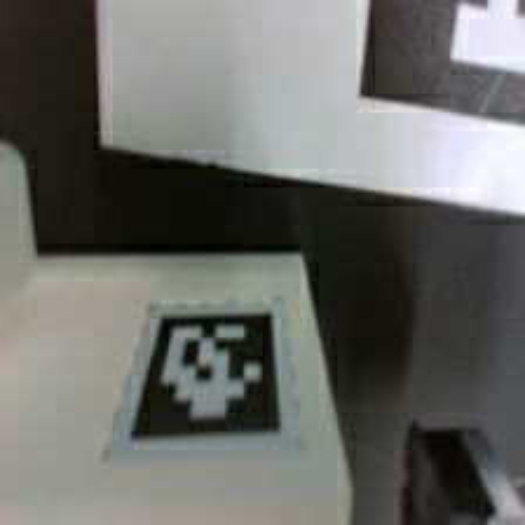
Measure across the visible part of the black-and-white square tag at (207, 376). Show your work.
True span ~ 2.4 cm
Opposite edges: (130, 381), (290, 372)
Span in the image = sqrt((290 - 130)**2 + (381 - 372)**2) = 160 px
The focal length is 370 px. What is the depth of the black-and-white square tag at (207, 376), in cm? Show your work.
Distance = focal length * true span / span in the image = 370 * 2.4 / 160 = 5.5 cm
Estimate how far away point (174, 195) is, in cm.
8.1
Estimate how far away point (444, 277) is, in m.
0.088
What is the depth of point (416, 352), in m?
0.092
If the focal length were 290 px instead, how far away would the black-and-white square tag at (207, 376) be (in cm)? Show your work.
Distance = focal length * true span / span in the image = 290 * 2.4 / 160 = 4.3 cm
